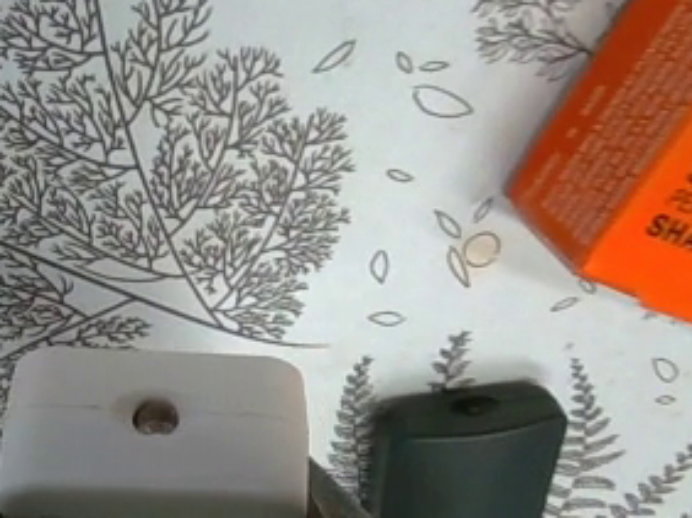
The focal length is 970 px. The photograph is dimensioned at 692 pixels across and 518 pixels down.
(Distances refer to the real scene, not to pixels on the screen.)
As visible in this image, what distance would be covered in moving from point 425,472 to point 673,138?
0.079m

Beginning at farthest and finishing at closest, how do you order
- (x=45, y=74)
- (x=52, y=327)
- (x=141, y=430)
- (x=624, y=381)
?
(x=624, y=381)
(x=52, y=327)
(x=45, y=74)
(x=141, y=430)

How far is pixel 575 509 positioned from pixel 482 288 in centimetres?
7.5

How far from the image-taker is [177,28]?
0.147 m

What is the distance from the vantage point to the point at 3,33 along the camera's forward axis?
13.9 centimetres

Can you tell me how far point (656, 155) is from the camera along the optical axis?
6.13 inches

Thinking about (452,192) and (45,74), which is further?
(452,192)

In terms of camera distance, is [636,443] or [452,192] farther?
[636,443]

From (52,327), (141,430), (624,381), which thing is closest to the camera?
(141,430)

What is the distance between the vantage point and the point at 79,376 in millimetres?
115

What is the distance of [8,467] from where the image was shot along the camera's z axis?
0.347 feet

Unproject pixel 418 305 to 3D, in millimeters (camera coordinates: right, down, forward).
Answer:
(13, 9, 189)

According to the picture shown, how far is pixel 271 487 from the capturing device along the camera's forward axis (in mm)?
110

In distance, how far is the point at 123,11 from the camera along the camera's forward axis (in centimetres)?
14.3

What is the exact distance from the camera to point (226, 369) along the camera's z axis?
0.120 m

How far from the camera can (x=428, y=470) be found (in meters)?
0.194

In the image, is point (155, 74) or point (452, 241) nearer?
point (155, 74)

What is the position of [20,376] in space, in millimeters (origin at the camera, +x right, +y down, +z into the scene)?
(-40, 14, 114)

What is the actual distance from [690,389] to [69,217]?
0.141m

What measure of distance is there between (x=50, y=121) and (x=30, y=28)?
0.015m

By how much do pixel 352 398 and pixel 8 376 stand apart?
69 mm

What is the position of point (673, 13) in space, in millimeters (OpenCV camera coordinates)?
(48, -36, 159)
